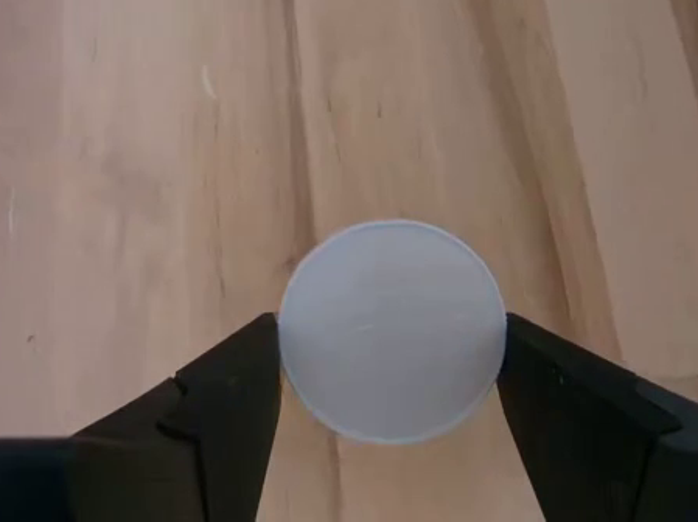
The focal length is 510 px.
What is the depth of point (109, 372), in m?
0.171
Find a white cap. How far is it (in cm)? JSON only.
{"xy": [392, 309], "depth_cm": 10.1}
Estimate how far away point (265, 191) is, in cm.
18.0
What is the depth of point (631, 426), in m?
0.062
